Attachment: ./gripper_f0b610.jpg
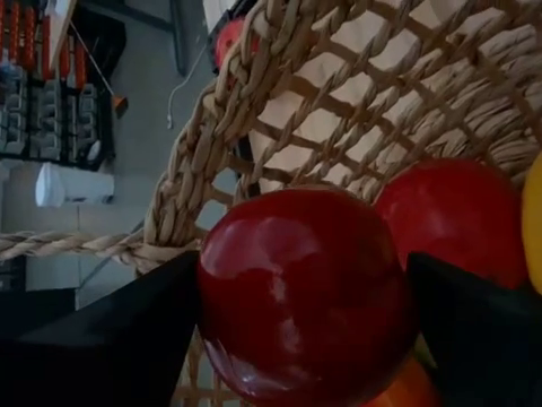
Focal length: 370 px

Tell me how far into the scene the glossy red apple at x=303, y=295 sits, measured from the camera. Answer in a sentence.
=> Along the camera's viewing axis, the glossy red apple at x=303, y=295 is 8.3 centimeters out.
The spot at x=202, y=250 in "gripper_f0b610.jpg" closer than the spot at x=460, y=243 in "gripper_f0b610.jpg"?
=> yes
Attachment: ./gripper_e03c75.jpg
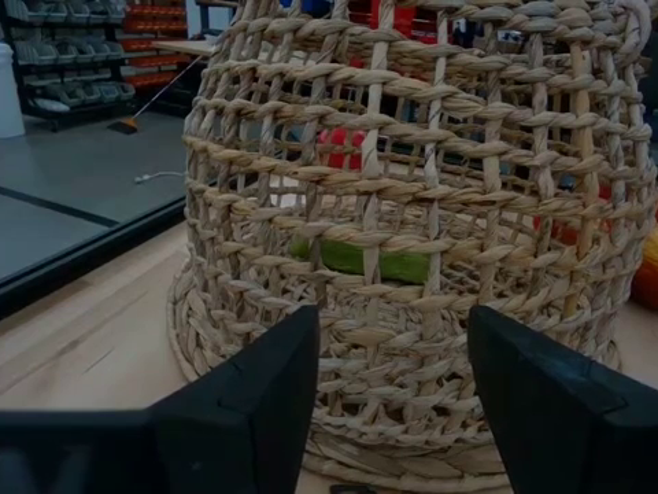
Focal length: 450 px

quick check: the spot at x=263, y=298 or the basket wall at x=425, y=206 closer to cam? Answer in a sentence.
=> Comparing the spot at x=263, y=298 and the basket wall at x=425, y=206, the smaller distance from the camera belongs to the basket wall at x=425, y=206.
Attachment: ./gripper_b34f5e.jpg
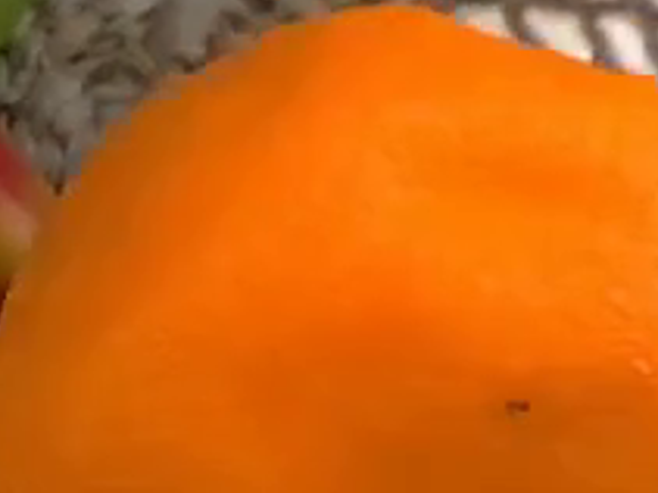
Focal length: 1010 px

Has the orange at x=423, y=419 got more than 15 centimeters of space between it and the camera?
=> no
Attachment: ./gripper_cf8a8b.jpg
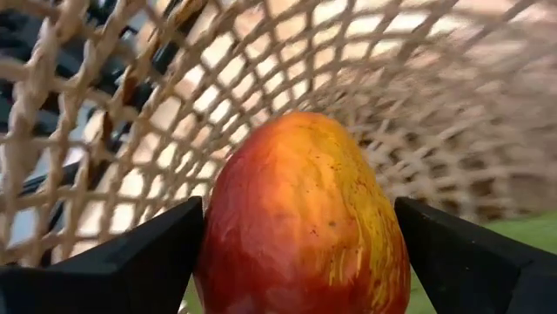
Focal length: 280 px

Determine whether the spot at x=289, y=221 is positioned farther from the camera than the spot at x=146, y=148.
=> no
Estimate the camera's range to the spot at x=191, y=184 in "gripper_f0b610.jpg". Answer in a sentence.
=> The spot at x=191, y=184 in "gripper_f0b610.jpg" lies at roughly 17.1 centimeters from the camera.
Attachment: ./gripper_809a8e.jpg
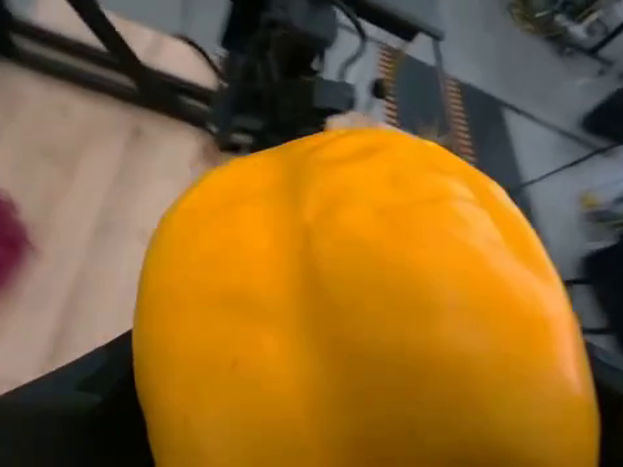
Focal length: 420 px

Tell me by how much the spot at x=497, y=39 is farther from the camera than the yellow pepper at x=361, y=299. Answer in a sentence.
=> How much farther the spot at x=497, y=39 is than the yellow pepper at x=361, y=299 from the camera: 339.7 centimeters.
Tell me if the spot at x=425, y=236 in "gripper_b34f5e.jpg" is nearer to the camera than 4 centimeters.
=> no
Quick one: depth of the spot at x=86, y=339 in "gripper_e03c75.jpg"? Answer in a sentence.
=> The distance between the lens and the spot at x=86, y=339 in "gripper_e03c75.jpg" is 33.1 centimeters.
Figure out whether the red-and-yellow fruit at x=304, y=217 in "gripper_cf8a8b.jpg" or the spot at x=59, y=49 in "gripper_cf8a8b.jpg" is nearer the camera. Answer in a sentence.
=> Between the spot at x=59, y=49 in "gripper_cf8a8b.jpg" and the red-and-yellow fruit at x=304, y=217 in "gripper_cf8a8b.jpg", the one that comes first in depth is the red-and-yellow fruit at x=304, y=217 in "gripper_cf8a8b.jpg".
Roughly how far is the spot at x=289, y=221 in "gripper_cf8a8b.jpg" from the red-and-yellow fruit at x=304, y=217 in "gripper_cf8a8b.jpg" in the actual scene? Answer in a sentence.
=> Measured in 3D, the distance from the spot at x=289, y=221 in "gripper_cf8a8b.jpg" to the red-and-yellow fruit at x=304, y=217 in "gripper_cf8a8b.jpg" is 0.4 centimeters.
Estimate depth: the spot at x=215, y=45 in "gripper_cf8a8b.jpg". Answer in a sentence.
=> The range from the camera to the spot at x=215, y=45 in "gripper_cf8a8b.jpg" is 17.0 centimeters.
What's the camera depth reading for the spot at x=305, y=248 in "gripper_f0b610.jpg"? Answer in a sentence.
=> The picture puts the spot at x=305, y=248 in "gripper_f0b610.jpg" at a depth of 8.4 centimeters.
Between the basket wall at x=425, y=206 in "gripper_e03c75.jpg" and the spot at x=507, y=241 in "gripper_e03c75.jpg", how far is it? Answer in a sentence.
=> Between the spot at x=507, y=241 in "gripper_e03c75.jpg" and the basket wall at x=425, y=206 in "gripper_e03c75.jpg", the distance is 4.4 centimeters.
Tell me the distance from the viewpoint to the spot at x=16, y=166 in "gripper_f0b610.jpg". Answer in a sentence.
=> The z-distance from the camera to the spot at x=16, y=166 in "gripper_f0b610.jpg" is 393.3 centimeters.
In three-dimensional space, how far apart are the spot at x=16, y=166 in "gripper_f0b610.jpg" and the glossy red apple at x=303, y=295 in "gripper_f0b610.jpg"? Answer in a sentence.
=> The estimated distance from the glossy red apple at x=303, y=295 in "gripper_f0b610.jpg" to the spot at x=16, y=166 in "gripper_f0b610.jpg" is 473.7 centimeters.
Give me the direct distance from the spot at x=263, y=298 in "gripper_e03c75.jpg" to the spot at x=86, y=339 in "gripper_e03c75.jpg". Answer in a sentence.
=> From the spot at x=263, y=298 in "gripper_e03c75.jpg" to the spot at x=86, y=339 in "gripper_e03c75.jpg" it is 18.2 centimeters.
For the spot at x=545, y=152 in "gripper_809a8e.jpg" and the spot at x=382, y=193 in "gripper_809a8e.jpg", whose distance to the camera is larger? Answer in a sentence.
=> Comparing how far the spot at x=545, y=152 in "gripper_809a8e.jpg" and the spot at x=382, y=193 in "gripper_809a8e.jpg" are from the camera, the farther is the spot at x=545, y=152 in "gripper_809a8e.jpg".
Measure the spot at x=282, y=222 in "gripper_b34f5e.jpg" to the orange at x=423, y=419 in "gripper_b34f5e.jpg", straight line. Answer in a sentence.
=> The estimated distance from the orange at x=423, y=419 in "gripper_b34f5e.jpg" to the spot at x=282, y=222 in "gripper_b34f5e.jpg" is 1.6 centimeters.
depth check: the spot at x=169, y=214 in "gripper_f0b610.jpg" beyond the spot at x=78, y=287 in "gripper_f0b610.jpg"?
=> no
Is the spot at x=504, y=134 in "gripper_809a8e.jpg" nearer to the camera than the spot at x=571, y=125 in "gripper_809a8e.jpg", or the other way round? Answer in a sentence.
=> Of the spot at x=571, y=125 in "gripper_809a8e.jpg" and the spot at x=504, y=134 in "gripper_809a8e.jpg", the camera is closer to the spot at x=504, y=134 in "gripper_809a8e.jpg".
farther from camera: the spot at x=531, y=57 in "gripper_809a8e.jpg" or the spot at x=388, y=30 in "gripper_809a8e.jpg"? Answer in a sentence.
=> Of the spot at x=531, y=57 in "gripper_809a8e.jpg" and the spot at x=388, y=30 in "gripper_809a8e.jpg", the one with the larger depth is the spot at x=531, y=57 in "gripper_809a8e.jpg".
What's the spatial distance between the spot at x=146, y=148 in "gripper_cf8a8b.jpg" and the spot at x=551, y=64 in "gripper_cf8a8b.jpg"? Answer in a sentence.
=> Going straight from the spot at x=146, y=148 in "gripper_cf8a8b.jpg" to the spot at x=551, y=64 in "gripper_cf8a8b.jpg" covers 22.7 centimeters.
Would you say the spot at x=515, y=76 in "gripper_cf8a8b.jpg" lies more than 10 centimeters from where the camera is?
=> yes
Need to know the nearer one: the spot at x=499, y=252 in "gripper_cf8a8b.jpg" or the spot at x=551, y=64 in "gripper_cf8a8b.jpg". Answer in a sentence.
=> Comparing the spot at x=499, y=252 in "gripper_cf8a8b.jpg" and the spot at x=551, y=64 in "gripper_cf8a8b.jpg", the smaller distance from the camera belongs to the spot at x=499, y=252 in "gripper_cf8a8b.jpg".
